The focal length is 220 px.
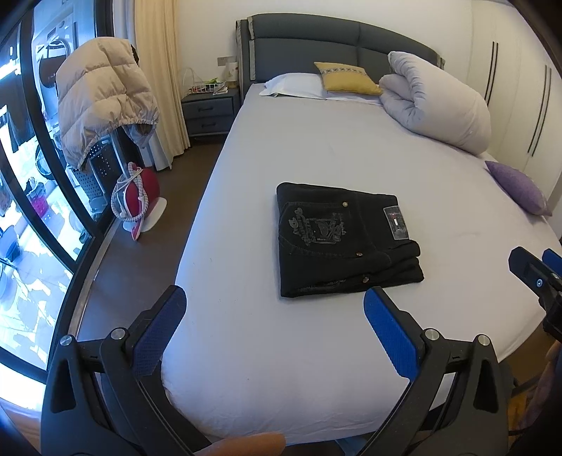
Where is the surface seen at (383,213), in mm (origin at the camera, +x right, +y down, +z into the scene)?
(271, -42, 518)

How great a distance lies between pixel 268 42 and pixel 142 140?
4.791ft

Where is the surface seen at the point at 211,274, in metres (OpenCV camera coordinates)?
(-0.138, 0.094, 0.433)

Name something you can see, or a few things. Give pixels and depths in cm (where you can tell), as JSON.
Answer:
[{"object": "red iron", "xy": [139, 196], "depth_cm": 131.1}, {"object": "nightstand", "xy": [209, 111], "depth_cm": 184.2}, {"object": "white bed sheet", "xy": [281, 351], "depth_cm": 32.8}, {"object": "beige puffer jacket", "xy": [102, 95]}]

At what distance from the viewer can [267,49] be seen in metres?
1.55

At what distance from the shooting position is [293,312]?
1.247 ft

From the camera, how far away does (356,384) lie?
27.9 cm

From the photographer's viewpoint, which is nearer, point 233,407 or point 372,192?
point 233,407

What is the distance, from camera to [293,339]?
34.4 centimetres

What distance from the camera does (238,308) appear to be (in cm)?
38.4

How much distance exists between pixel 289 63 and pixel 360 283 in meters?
2.11

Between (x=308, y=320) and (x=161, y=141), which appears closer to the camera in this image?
(x=308, y=320)

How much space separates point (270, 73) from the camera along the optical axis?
173.1 cm

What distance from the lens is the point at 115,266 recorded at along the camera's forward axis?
4.097 ft

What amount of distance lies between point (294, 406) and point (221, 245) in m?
0.36

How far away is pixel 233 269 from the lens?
1.454 feet

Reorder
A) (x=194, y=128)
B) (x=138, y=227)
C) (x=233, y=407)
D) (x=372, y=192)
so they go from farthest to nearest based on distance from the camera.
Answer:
(x=194, y=128)
(x=138, y=227)
(x=372, y=192)
(x=233, y=407)

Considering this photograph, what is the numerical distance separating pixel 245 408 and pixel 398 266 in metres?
0.40
